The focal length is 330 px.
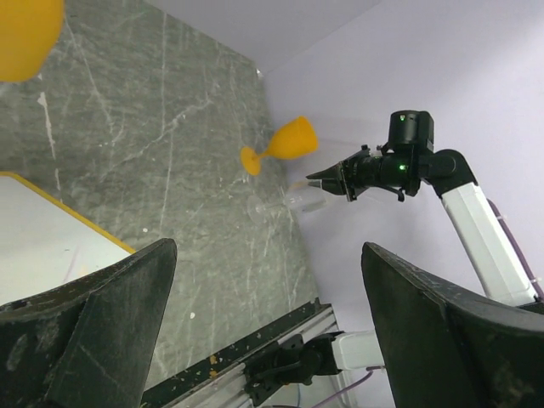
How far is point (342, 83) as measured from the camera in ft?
2.91

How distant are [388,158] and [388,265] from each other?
1.591ft

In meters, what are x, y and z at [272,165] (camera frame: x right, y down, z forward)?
(0.004, -0.110, 0.894)

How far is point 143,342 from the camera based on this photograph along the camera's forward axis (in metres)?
0.12

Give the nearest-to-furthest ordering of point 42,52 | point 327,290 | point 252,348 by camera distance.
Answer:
point 42,52
point 252,348
point 327,290

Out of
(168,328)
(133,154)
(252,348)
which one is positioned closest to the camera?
(168,328)

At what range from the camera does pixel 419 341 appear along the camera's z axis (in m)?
0.10

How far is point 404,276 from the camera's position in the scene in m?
0.11

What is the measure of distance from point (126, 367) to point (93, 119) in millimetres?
495

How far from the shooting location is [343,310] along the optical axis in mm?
898

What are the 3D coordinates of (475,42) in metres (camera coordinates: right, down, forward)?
(0.448, -0.360, 0.720)

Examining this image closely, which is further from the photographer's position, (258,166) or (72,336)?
(258,166)

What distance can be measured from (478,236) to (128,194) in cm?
52.6

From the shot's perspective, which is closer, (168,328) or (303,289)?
(168,328)

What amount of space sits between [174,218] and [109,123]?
0.18 meters

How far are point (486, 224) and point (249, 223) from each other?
1.464ft

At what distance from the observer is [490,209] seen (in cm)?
47.4

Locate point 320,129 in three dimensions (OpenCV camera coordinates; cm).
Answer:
(13.6, -21.2, 92.3)

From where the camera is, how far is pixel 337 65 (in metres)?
0.89

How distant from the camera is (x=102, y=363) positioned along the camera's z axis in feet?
0.29

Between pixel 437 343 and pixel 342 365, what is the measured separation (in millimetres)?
541

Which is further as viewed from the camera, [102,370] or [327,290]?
[327,290]

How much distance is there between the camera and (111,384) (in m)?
0.09
